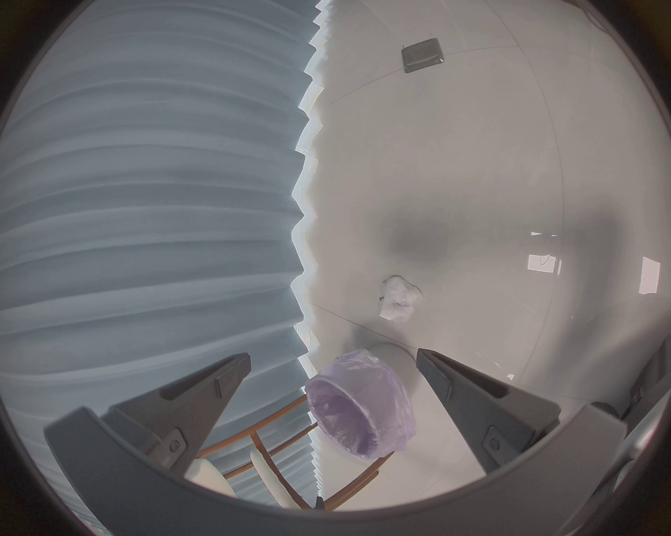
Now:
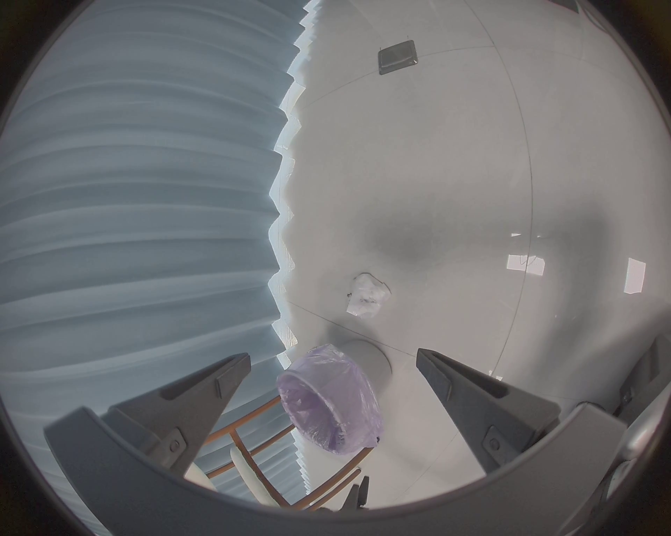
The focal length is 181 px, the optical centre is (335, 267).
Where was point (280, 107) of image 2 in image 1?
[299, 106]
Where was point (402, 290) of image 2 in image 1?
[434, 293]
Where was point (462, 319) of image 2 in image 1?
[494, 322]
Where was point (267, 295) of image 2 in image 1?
[290, 297]
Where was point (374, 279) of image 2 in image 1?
[405, 282]
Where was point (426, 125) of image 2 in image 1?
[457, 125]
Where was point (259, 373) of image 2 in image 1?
[279, 376]
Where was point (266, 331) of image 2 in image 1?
[288, 334]
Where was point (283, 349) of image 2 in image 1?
[305, 351]
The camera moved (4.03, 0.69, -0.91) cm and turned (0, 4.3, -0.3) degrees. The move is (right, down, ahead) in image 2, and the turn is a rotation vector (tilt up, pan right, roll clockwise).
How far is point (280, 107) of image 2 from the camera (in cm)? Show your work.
In image 1: (299, 106)
Lens distortion: too large to triangulate
Depth by eye ~ 54.6 cm
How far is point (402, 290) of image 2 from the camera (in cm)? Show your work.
In image 1: (434, 293)
Lens distortion: too large to triangulate
Depth by eye ~ 40.4 cm
